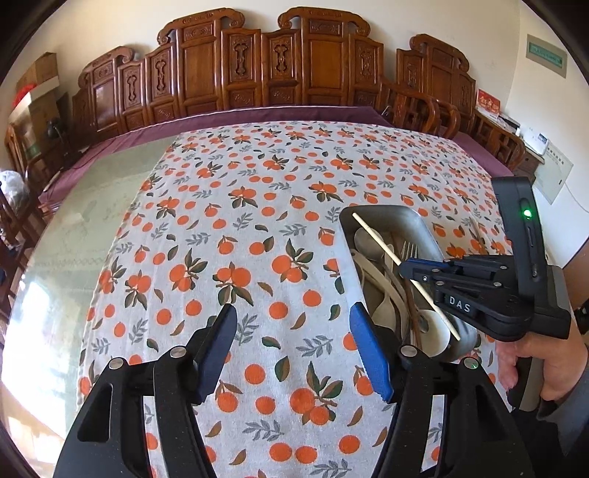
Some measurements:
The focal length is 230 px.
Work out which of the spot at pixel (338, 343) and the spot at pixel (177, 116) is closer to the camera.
the spot at pixel (338, 343)
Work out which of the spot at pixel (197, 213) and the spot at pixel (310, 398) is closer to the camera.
the spot at pixel (310, 398)
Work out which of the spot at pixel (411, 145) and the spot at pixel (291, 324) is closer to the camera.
the spot at pixel (291, 324)
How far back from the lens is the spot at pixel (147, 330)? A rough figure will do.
22 centimeters
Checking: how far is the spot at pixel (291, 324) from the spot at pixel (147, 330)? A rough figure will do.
17 centimeters
